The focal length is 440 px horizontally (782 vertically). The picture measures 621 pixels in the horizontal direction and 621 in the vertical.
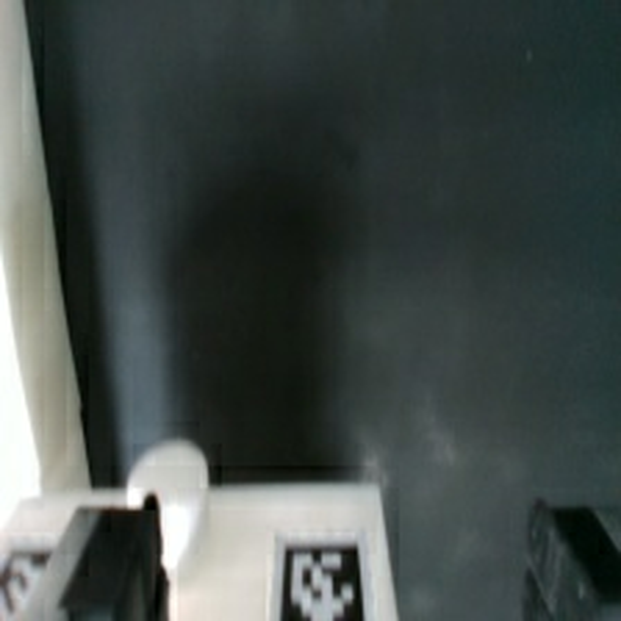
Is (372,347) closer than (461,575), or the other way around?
(372,347)

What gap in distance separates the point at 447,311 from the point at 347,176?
0.168 feet

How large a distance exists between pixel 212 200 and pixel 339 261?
51mm

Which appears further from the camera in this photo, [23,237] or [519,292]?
[519,292]

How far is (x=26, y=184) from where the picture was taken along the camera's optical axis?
0.152 metres

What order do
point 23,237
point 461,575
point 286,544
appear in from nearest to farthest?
point 286,544 < point 23,237 < point 461,575

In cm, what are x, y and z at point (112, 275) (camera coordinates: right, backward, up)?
(-8.0, -17.3, 0.7)

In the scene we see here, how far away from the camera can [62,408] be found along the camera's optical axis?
171 millimetres

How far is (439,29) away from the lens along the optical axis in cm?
15.5

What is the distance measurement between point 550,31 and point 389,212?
0.215 feet

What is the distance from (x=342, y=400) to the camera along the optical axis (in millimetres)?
183

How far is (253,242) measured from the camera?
17.1cm

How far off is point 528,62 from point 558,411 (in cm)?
8.3

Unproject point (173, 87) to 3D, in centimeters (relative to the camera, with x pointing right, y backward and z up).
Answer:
(-5.1, -16.0, 4.5)

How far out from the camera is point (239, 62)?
0.158 m

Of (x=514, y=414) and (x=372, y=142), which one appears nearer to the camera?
(x=372, y=142)

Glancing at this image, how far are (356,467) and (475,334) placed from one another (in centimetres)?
5.9

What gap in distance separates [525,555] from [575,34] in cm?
12.5

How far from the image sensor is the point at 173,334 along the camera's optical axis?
0.178 metres

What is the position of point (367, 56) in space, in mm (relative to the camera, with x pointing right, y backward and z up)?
(19, -157, 50)

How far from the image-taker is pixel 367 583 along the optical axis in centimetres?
11.9

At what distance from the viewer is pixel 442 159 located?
0.164m

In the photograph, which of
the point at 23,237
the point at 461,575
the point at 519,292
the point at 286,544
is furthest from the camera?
the point at 461,575
